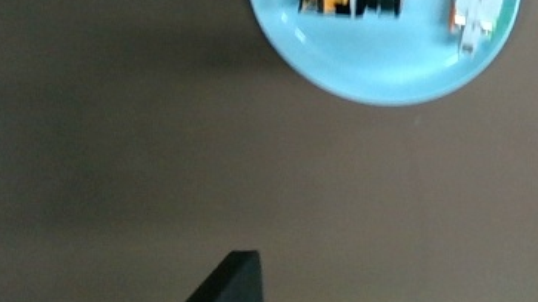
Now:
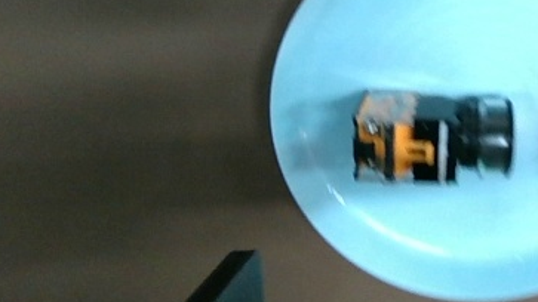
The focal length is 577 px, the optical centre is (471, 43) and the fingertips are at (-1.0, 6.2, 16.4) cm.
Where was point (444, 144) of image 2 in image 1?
out of view
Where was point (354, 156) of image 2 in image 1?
out of view
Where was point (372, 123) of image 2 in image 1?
out of view
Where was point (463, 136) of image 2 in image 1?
out of view
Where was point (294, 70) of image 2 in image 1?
out of view
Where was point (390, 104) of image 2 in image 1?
out of view
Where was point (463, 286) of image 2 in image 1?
[371, 93]
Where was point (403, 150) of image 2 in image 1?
out of view
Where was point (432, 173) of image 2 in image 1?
[346, 11]
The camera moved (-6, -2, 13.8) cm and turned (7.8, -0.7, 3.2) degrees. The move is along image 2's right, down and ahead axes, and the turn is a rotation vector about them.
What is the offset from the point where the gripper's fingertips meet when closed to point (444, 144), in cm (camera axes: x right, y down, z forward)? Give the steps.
Match in image 1: out of view, so can't triangulate
Depth by eye: about 23.4 cm
Right of the camera = (x - centre x) * depth / focal length = (444 - 471) * 23.4 / 577 = -1.1 cm
Down from the camera = (y - centre y) * depth / focal length = (144 - 43) * 23.4 / 577 = 4.1 cm
From the fingertips = (right, down, depth) - fingertips = (-1.1, 4.1, 23.4) - (-1.0, 6.2, 16.4) = (-0.1, -2.1, 7.0) cm
Between the fingers? no
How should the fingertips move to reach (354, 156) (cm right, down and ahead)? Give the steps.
Match in image 1: out of view, so can't triangulate
Depth by eye: about 23.8 cm
Right of the camera = (x - centre x) * depth / focal length = (354 - 471) * 23.8 / 577 = -4.8 cm
Down from the camera = (y - centre y) * depth / focal length = (156 - 43) * 23.8 / 577 = 4.7 cm
From the fingertips = (right, down, depth) - fingertips = (-4.8, 4.7, 23.8) - (-1.0, 6.2, 16.4) = (-3.8, -1.5, 7.4) cm
Between the fingers? no
